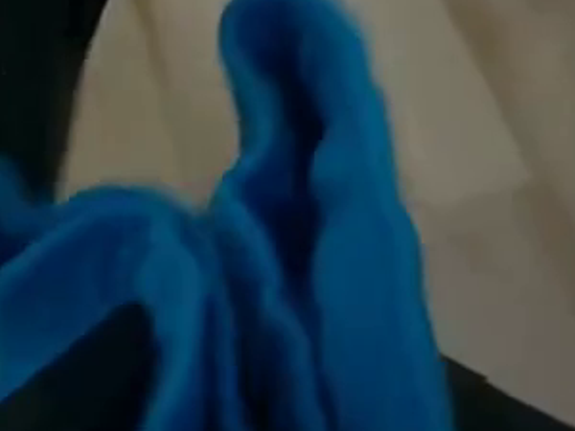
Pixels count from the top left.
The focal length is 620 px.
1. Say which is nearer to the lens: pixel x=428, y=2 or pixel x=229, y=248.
Pixel x=229, y=248
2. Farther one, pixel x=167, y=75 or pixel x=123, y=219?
Pixel x=167, y=75
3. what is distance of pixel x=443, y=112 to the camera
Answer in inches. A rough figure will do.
11 in
